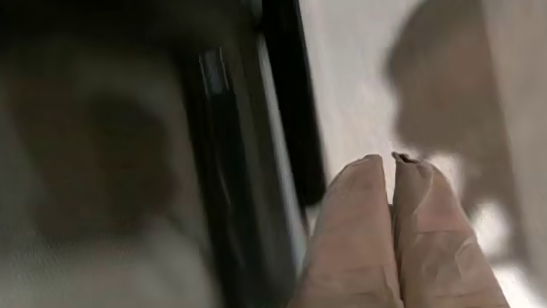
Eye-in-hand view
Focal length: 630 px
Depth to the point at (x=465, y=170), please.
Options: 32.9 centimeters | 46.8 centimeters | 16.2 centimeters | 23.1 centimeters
32.9 centimeters
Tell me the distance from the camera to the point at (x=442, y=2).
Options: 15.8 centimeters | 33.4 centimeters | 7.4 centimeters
33.4 centimeters
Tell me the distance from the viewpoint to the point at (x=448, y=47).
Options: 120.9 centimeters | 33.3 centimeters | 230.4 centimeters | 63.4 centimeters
33.3 centimeters
